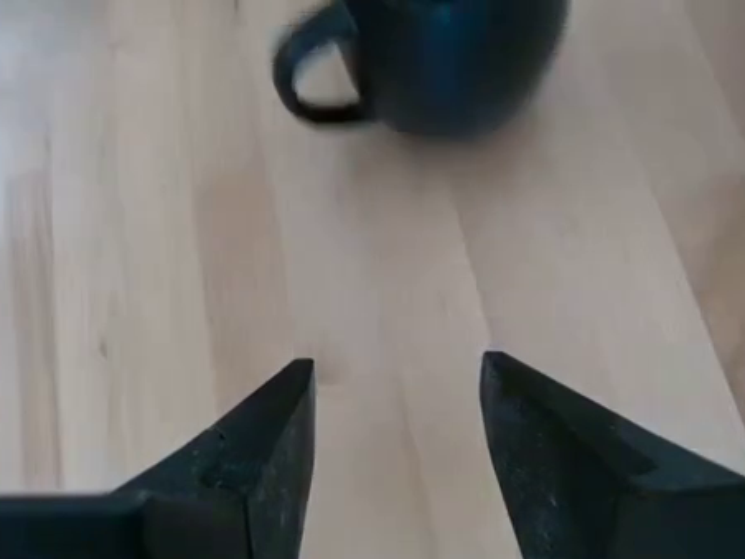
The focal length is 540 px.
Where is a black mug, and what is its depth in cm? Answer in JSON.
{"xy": [445, 56], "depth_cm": 21.2}
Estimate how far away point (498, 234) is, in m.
0.269
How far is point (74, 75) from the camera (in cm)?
35.2
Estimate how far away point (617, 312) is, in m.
0.249
